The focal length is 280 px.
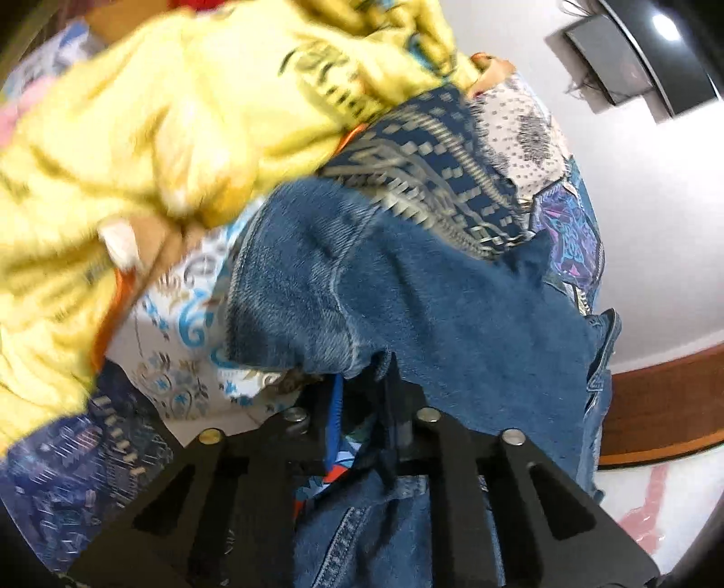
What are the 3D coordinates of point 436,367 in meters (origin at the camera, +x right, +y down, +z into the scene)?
(0.034, 0.036, 0.124)

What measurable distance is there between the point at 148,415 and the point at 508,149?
506mm

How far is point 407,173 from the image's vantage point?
0.14 metres

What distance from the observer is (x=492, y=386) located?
143 mm

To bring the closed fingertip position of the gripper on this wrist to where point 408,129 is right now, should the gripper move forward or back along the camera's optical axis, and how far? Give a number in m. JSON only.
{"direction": "forward", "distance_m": 0.026}

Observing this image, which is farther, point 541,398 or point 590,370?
point 590,370

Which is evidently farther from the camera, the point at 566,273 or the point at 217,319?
the point at 566,273

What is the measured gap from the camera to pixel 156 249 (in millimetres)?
104

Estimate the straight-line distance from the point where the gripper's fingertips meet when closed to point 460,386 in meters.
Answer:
0.05

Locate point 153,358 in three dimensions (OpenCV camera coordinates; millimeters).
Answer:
(-103, 33, 105)

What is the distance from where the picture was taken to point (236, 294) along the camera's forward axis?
0.308 ft

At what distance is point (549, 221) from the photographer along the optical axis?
391 millimetres

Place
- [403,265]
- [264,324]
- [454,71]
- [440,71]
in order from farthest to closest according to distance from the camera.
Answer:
[454,71] → [440,71] → [403,265] → [264,324]

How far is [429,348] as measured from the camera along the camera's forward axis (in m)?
0.12

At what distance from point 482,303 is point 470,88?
1.118 feet

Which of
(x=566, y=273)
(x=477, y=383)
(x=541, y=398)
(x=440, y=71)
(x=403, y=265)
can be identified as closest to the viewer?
(x=403, y=265)

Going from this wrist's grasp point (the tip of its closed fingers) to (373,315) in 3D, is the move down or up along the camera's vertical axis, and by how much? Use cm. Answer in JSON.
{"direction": "up", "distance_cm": 2.5}

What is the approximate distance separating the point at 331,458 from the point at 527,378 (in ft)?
0.51

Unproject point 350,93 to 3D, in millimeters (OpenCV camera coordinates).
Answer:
(-8, -131, 151)

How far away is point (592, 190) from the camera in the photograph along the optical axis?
36.14 inches

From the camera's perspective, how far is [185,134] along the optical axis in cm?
8.9

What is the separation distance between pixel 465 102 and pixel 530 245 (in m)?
0.17

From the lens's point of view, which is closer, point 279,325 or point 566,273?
point 279,325

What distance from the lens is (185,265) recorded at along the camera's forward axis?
11.5cm

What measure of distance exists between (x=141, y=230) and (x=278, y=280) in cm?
7.3

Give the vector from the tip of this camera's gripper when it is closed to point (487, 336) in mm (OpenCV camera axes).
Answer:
(70, -9, 14)

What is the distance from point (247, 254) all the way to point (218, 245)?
3.8 centimetres
